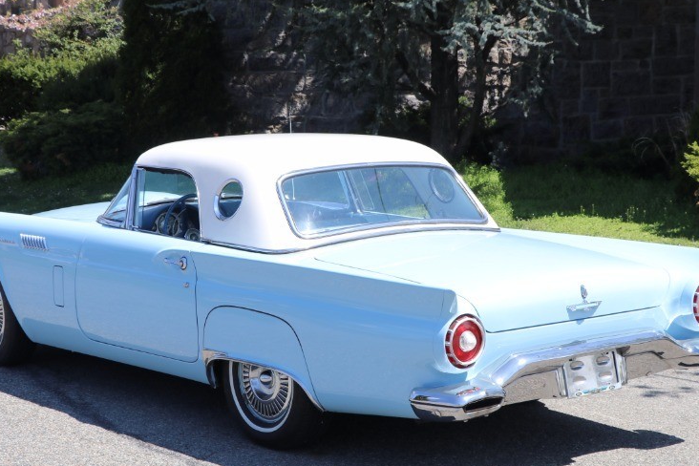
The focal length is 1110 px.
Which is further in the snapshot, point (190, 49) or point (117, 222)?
point (190, 49)

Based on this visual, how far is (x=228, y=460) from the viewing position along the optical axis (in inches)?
211

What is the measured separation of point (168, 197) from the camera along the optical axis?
6.53 m

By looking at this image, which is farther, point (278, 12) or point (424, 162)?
point (278, 12)

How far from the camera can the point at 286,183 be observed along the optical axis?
5821mm

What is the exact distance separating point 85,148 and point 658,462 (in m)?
14.1

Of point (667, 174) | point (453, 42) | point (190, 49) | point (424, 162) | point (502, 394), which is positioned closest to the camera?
point (502, 394)

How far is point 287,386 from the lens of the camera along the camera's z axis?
5.37 m

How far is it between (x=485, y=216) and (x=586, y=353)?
152 cm

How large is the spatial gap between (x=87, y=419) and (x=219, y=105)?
12.6 meters

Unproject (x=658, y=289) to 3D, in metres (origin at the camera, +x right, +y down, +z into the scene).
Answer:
(1.50, 0.28, 5.44)

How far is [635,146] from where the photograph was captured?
14104 mm

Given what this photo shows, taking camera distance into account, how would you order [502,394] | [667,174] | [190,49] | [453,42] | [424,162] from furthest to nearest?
1. [190,49]
2. [667,174]
3. [453,42]
4. [424,162]
5. [502,394]

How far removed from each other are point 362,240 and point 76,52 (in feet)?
62.8

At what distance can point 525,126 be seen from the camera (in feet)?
51.5

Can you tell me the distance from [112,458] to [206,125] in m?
13.2

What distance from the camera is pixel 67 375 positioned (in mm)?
7027

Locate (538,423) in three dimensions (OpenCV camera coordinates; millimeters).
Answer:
(1006, 1016, 5958)

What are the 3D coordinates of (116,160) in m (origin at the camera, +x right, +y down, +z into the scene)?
(-3.83, -1.18, 18.22)

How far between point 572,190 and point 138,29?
809 centimetres

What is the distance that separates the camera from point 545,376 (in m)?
4.90

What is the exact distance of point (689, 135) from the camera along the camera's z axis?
12458mm

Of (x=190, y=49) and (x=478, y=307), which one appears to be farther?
(x=190, y=49)
